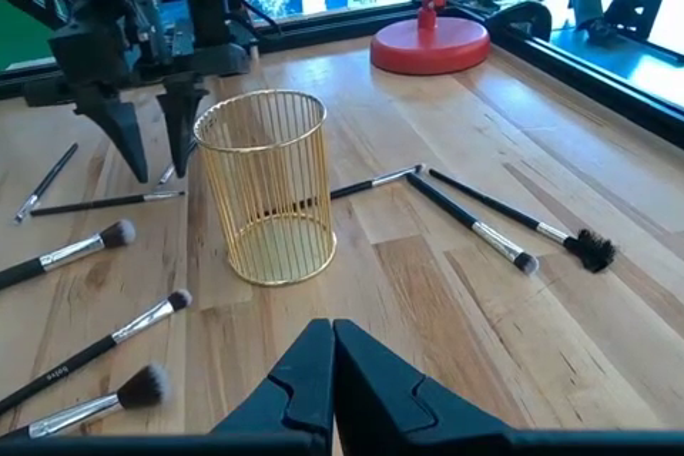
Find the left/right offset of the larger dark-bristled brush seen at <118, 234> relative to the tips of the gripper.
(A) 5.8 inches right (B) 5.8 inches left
(B)
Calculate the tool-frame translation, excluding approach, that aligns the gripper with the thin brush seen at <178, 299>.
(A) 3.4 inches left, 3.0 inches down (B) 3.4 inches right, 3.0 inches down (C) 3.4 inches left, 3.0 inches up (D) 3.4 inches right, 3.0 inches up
(A)
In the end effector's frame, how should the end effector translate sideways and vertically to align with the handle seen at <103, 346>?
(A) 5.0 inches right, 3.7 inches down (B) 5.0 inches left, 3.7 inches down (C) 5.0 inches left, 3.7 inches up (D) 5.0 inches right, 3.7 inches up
(B)
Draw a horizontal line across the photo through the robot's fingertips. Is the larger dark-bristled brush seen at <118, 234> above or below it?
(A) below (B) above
(B)
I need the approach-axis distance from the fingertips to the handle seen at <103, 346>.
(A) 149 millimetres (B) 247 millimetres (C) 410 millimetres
(A)
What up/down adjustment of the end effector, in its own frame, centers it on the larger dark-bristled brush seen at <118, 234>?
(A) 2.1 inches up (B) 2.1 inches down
(B)
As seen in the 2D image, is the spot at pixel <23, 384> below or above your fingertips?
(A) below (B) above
(A)
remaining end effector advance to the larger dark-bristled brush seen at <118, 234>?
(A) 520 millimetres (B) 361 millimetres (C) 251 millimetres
(C)
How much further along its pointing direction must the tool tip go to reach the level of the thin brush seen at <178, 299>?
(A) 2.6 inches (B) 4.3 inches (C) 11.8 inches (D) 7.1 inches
(D)
